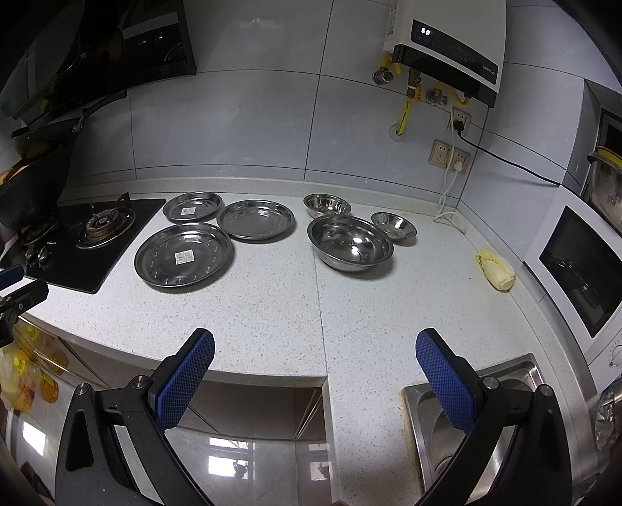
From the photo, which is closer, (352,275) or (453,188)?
(352,275)

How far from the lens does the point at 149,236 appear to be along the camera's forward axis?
486 millimetres

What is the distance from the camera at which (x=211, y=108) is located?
541 millimetres

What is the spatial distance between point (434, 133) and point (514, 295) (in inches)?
21.64

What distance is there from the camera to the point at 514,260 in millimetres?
508

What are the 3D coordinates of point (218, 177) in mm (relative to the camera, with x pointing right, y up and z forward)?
(-291, 264, 676)

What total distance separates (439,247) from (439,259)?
0.219 ft

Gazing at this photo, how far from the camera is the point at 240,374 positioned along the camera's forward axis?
0.287 m

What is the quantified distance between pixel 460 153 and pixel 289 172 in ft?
1.962

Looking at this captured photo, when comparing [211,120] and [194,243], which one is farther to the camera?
[211,120]

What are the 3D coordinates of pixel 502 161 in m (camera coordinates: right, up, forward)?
(0.597, 0.315, 0.520)

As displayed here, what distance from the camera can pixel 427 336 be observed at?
0.098 metres

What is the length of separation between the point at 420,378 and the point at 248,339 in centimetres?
26.7

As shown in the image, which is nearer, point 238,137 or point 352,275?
point 352,275

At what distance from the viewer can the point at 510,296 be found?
491 mm

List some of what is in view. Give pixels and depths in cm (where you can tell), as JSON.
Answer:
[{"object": "microwave", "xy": [583, 265]}, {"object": "small bowl", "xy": [393, 226], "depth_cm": 64.1}, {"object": "medium bowl", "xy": [327, 205], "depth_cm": 66.7}, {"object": "steel sink", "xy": [439, 433], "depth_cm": 23.2}, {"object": "large bowl", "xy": [351, 243], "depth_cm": 54.2}]

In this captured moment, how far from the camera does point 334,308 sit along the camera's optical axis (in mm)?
401

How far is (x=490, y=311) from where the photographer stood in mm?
437
